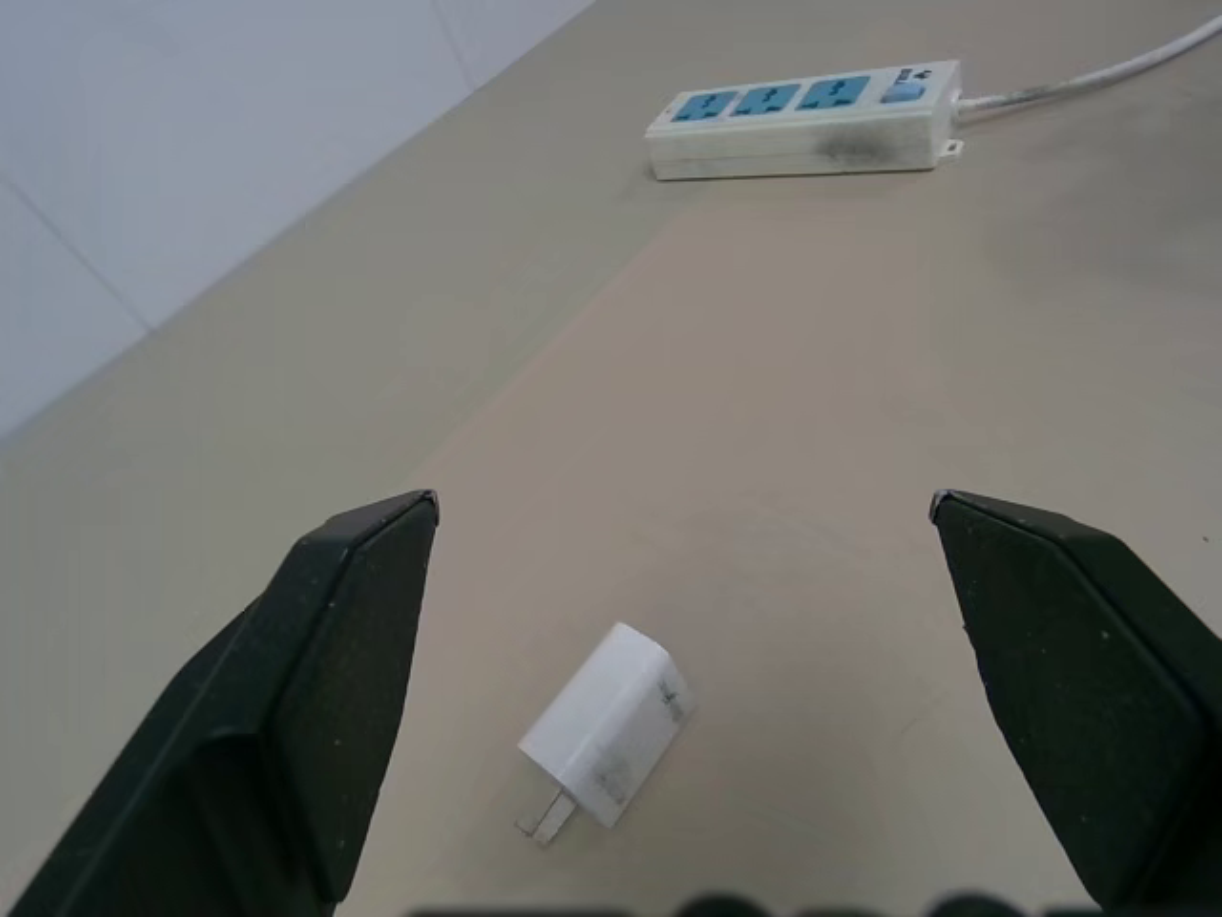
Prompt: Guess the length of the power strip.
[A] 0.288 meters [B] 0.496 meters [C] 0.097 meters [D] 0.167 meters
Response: [D]

